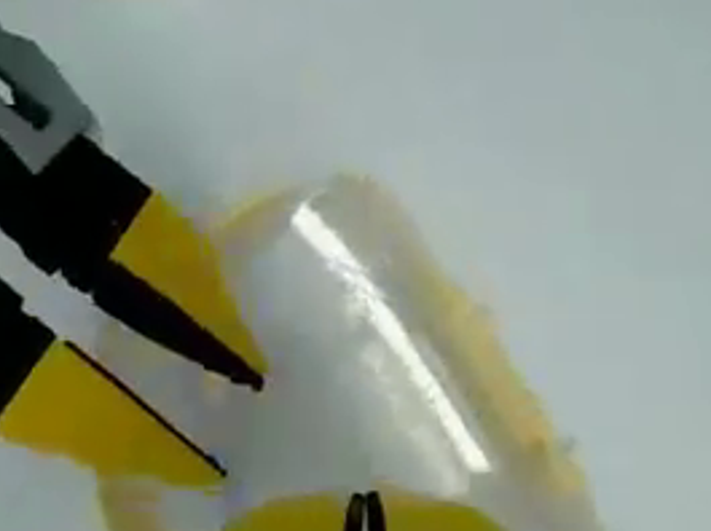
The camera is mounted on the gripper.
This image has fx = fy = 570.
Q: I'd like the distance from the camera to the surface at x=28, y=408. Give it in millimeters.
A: 93 mm
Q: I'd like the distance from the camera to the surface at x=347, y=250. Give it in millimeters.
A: 242 mm
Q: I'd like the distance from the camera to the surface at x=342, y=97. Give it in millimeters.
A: 280 mm
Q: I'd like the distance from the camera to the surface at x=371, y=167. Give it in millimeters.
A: 258 mm
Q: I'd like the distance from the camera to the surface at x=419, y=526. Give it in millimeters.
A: 95 mm
